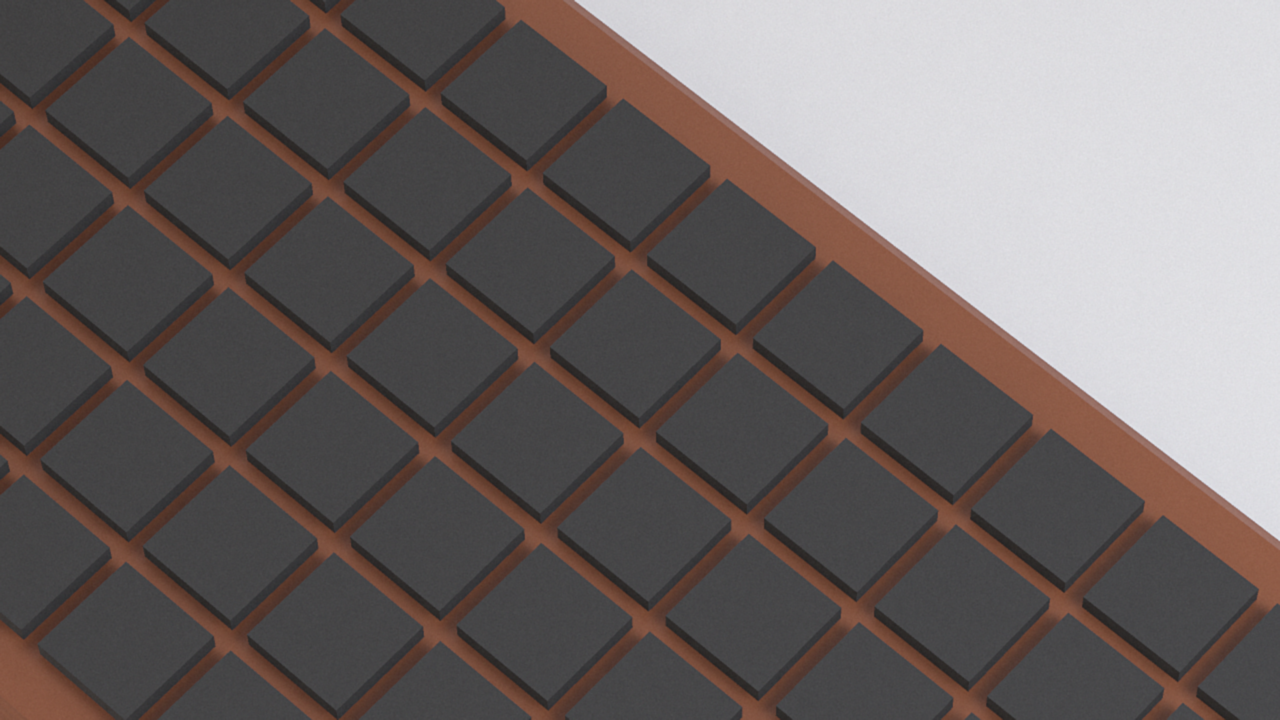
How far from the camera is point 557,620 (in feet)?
2.156

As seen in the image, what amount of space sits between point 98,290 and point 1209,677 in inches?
6.13

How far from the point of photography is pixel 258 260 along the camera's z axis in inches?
26.91

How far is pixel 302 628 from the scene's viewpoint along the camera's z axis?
25.86 inches

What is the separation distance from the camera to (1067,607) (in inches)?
26.00

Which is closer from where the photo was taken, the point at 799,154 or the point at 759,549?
the point at 759,549

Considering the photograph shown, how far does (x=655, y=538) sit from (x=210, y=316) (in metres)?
0.068

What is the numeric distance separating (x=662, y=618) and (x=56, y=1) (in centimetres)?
12.5

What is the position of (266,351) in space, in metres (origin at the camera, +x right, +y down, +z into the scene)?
(-0.049, -0.001, 0.677)

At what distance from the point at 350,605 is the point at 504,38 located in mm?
88

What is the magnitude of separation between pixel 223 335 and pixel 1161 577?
0.128 m

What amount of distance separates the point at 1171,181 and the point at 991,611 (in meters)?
0.081

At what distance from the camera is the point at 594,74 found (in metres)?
0.701

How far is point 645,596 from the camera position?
0.659 m

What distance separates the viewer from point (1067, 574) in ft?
2.163

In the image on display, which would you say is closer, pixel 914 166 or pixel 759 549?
pixel 759 549

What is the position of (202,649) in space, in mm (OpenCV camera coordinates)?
(-56, 37, 656)

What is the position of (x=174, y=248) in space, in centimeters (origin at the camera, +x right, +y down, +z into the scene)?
(-6.2, -1.5, 68.5)

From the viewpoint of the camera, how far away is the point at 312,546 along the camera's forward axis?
2.178 feet

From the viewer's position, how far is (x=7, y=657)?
659 millimetres
